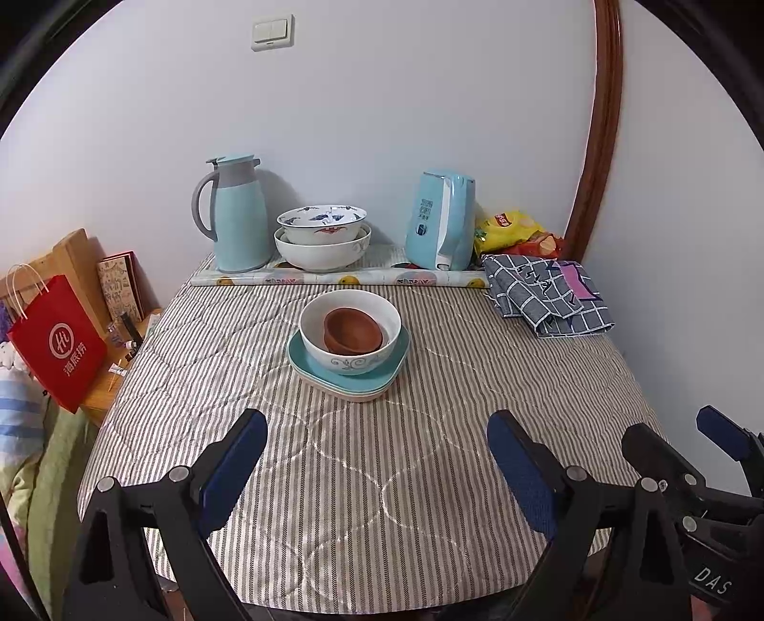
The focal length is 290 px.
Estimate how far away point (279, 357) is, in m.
0.39
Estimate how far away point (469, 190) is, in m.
0.49
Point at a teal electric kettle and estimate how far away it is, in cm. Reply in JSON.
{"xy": [442, 222], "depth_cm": 50.7}
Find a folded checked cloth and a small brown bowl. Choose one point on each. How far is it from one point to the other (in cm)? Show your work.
Folded checked cloth: pixel (549, 296), depth ≈ 49.4 cm
Small brown bowl: pixel (352, 330), depth ≈ 35.7 cm
Gap across the image ≈ 36.9 cm
Depth gap = 49.4 - 35.7 = 13.7 cm
Total distance = sqrt(gap across the image^2 + depth gap^2) = sqrt(36.9^2 + 13.7^2) = 39.4 cm
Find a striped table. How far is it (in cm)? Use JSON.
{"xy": [382, 502], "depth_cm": 25.5}
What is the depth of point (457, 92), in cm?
45.9
